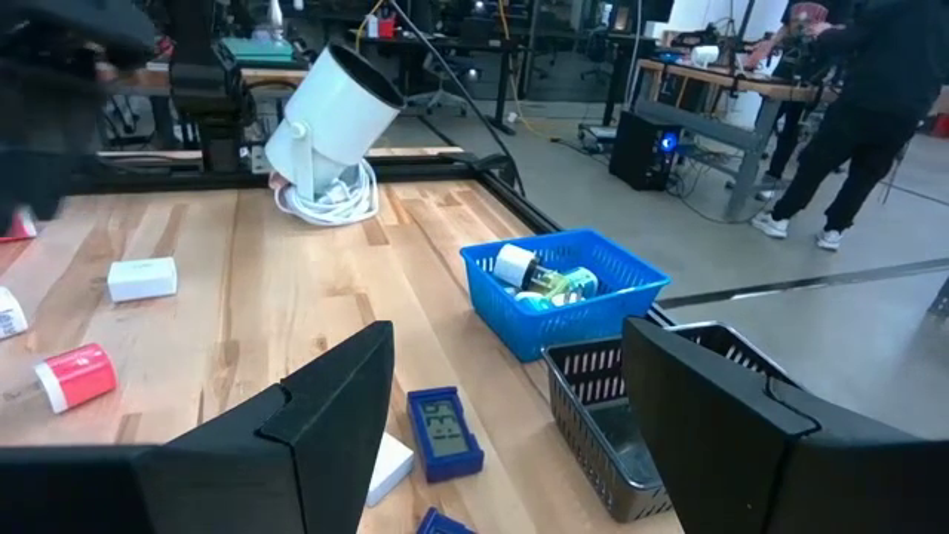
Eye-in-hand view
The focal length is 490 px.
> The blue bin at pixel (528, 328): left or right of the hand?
The answer is right.
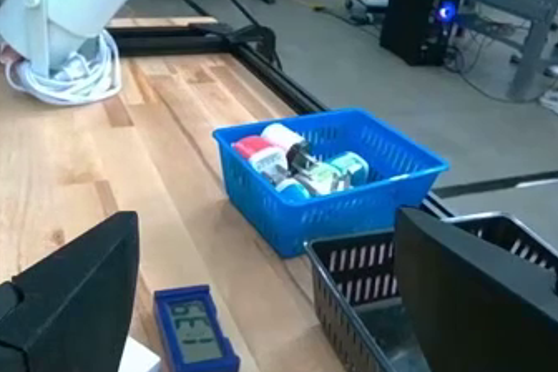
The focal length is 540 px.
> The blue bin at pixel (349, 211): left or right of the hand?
The answer is right.
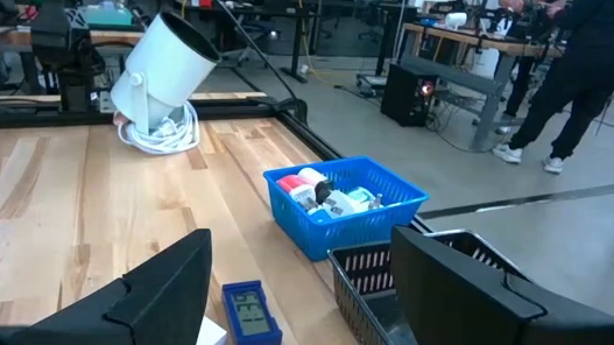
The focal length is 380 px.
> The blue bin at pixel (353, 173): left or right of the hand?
The answer is right.
